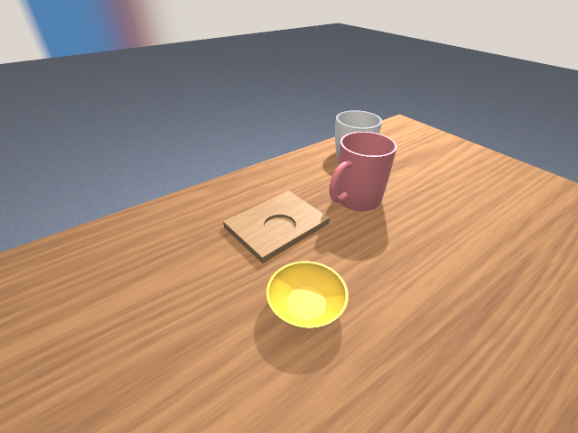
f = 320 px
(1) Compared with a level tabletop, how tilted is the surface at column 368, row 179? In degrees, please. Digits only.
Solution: 89
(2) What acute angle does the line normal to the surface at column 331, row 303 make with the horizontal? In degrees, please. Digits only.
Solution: 54
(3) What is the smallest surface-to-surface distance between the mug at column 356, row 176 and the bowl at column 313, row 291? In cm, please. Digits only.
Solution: 11.4
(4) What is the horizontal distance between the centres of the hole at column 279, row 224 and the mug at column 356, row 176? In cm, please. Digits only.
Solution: 14.6
